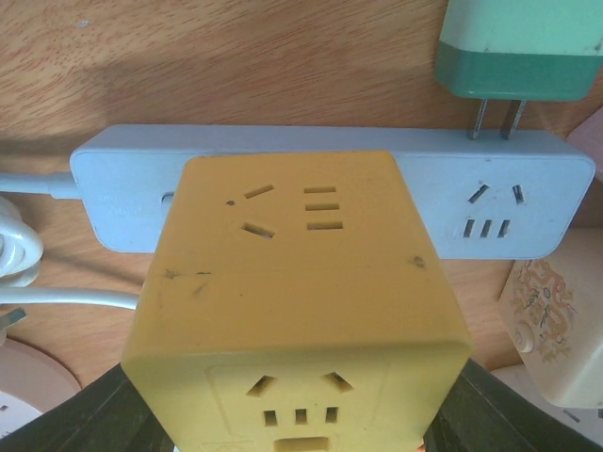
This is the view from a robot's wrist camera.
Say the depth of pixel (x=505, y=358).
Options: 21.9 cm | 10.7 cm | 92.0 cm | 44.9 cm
21.9 cm
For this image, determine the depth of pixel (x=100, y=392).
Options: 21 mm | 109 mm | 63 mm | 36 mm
63 mm
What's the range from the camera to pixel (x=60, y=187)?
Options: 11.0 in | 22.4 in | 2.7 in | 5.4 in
5.4 in
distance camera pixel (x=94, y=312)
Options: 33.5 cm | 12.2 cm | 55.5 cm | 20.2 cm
20.2 cm
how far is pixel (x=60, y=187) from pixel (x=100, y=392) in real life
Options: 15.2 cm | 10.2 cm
10.2 cm
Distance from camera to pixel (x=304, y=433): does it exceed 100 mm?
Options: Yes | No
No
